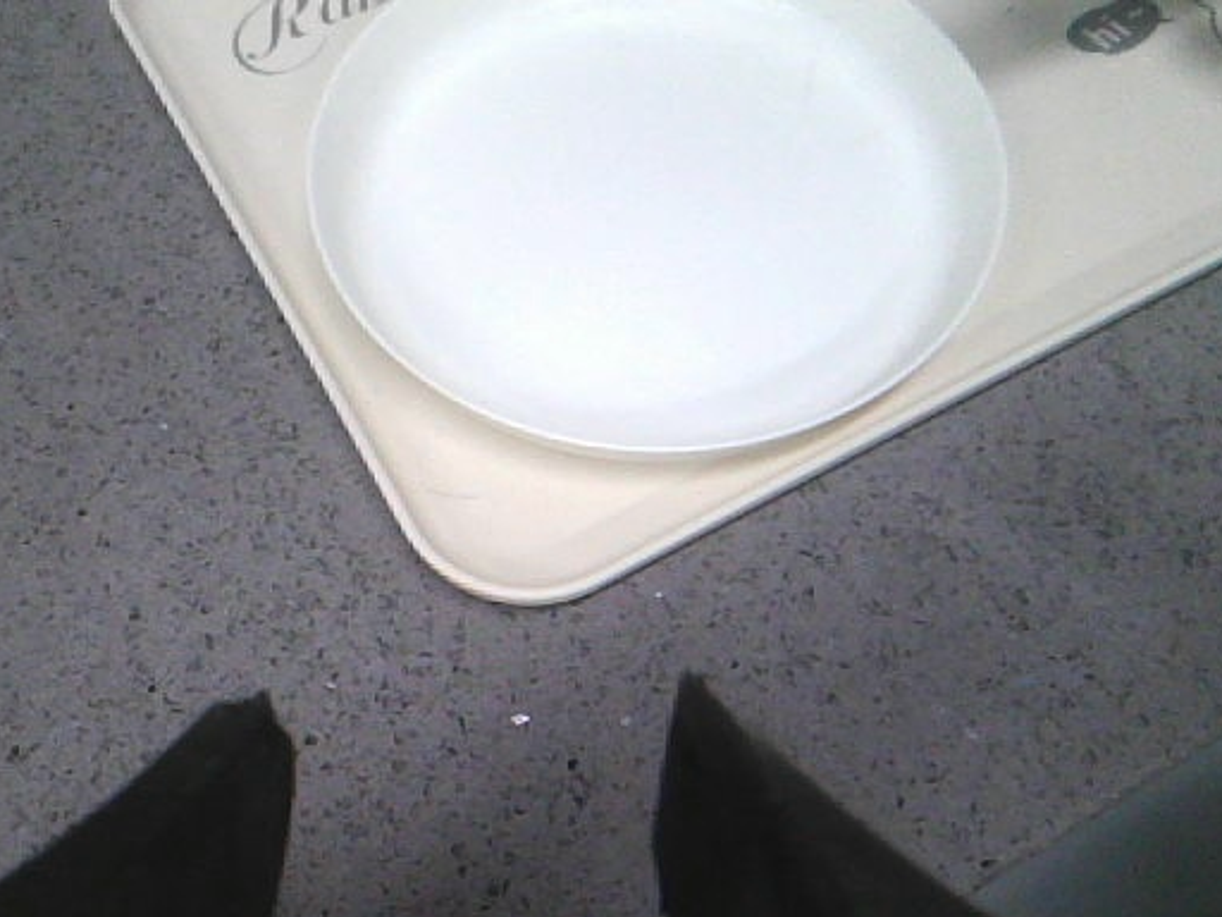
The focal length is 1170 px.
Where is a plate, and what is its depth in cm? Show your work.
Position in the image: (667, 228)
Edges: (313, 228), (1001, 228)
Apparent size = 1001 − 313 = 688 px
Physical size ≈ 17.9 cm
Depth = focal length × physical size ÷ apparent size = 1170 × 17.9 ÷ 688 = 30.4 cm
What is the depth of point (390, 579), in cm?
28.6
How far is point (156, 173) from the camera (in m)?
0.35
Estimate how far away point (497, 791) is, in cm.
26.2
